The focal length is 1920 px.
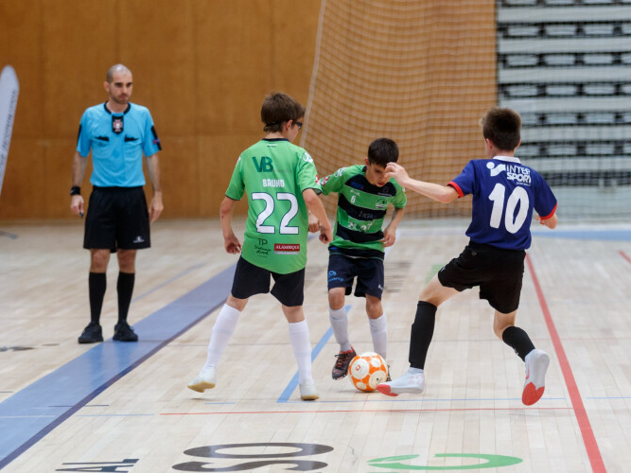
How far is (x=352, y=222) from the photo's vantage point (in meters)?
10.1

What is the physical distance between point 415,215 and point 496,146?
22069mm

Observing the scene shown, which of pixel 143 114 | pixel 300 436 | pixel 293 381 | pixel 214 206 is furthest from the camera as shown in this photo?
pixel 214 206

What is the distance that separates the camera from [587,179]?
31530 mm

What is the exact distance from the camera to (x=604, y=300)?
1517 centimetres

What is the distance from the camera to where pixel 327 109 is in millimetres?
30625

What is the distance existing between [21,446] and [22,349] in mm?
4376

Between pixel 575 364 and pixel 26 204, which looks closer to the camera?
pixel 575 364

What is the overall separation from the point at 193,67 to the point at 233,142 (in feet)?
4.46

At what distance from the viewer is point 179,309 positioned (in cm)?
1491

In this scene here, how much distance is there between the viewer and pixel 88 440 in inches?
305

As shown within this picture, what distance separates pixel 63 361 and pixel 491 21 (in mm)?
20737

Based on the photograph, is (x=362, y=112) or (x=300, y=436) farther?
(x=362, y=112)

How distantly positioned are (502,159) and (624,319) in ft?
17.5

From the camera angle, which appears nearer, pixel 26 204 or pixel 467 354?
pixel 467 354

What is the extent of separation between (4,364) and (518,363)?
296 cm

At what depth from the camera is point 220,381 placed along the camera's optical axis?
32.8 feet

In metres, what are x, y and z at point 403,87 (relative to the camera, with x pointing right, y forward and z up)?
(1.42, 30.91, 2.40)

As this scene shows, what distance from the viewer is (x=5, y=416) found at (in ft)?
28.4

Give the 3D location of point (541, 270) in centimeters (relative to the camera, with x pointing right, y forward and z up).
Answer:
(223, 1892, -33)

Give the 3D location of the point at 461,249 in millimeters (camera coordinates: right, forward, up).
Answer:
(1702, 22375, -149)

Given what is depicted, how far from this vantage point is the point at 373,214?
1004cm

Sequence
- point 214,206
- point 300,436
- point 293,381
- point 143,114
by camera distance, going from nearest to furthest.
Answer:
point 300,436 → point 293,381 → point 143,114 → point 214,206
